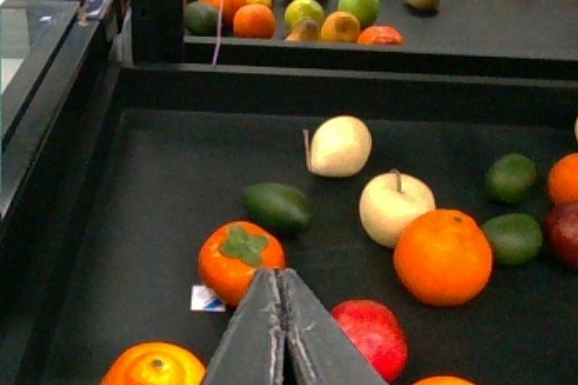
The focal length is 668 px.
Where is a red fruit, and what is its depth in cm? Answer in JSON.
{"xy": [370, 335], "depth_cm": 57.2}
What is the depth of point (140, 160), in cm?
90.5
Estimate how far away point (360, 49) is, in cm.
106.7
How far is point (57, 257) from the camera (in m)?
0.647
